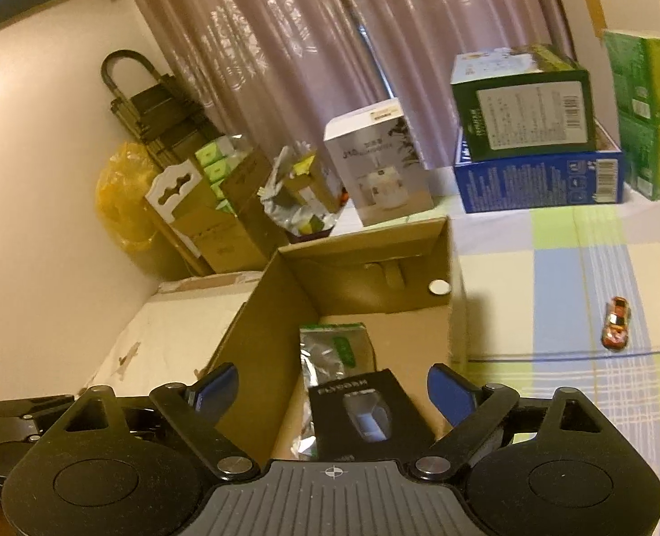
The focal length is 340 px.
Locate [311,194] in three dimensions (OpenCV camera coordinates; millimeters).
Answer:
(-64, -250, 1130)

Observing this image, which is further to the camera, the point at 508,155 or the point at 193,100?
the point at 193,100

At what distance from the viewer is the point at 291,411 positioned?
37.6 centimetres

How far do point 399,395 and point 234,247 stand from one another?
41.74 inches

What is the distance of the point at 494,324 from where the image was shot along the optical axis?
35.3cm

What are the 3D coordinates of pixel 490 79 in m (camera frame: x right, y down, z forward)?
(0.209, -0.252, 0.358)

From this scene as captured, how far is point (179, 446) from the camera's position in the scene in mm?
66

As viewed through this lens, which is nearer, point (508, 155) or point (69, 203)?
point (508, 155)

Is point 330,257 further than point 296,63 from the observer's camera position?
No

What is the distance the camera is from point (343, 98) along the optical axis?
144.8cm

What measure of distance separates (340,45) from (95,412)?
1.567 metres

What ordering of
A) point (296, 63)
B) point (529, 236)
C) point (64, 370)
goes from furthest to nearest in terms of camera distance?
point (296, 63) → point (64, 370) → point (529, 236)

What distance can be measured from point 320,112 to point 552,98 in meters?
1.351

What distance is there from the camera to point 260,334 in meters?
0.364

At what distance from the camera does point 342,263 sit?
398 millimetres

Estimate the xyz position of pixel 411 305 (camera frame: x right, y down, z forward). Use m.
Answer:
(0.102, 0.047, 0.415)

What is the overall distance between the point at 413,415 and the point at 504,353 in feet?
0.530

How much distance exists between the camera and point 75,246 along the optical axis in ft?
3.925

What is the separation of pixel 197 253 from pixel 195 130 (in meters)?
0.834

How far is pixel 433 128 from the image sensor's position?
1404mm

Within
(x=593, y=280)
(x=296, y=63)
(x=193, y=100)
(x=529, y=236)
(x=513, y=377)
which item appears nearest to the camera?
(x=513, y=377)

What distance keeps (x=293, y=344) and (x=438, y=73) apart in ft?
4.324

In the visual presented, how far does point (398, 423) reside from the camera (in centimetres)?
21.7
